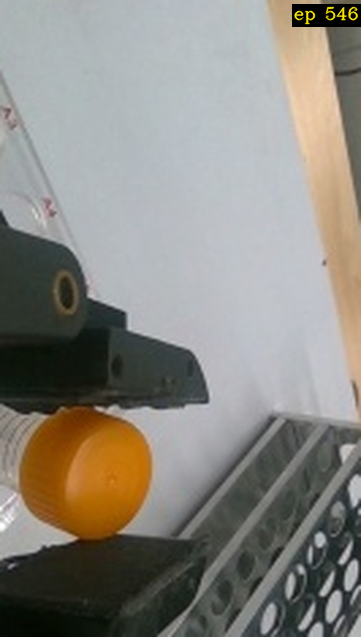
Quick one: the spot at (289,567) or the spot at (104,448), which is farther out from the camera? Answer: the spot at (289,567)
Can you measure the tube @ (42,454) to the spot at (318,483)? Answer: about 27.9 centimetres
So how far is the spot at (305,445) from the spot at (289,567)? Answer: about 9.1 centimetres
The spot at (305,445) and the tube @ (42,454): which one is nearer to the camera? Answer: the tube @ (42,454)
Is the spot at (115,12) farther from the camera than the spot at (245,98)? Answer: no
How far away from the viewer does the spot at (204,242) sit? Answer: about 33.1 centimetres
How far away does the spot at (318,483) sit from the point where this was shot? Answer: about 33.4 centimetres
